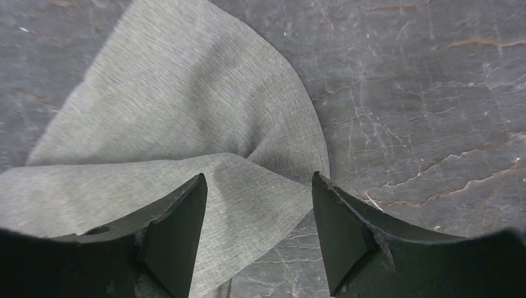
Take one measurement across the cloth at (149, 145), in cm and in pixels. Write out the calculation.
Real size ≈ 19.6 cm
Opposite edges: (75, 88), (276, 243)
Size in pixels = sqrt((276 - 75)^2 + (243 - 88)^2) = 254 px
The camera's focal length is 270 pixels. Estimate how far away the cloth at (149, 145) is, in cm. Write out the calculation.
Distance = focal length * real size / size in pixels = 270 * 19.6 / 254 = 20.8 cm
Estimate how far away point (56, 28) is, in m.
0.212
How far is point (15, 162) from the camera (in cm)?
21.9
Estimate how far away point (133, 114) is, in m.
0.207
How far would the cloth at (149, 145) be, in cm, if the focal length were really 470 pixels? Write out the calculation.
Distance = focal length * real size / size in pixels = 470 * 19.6 / 254 = 36.3 cm
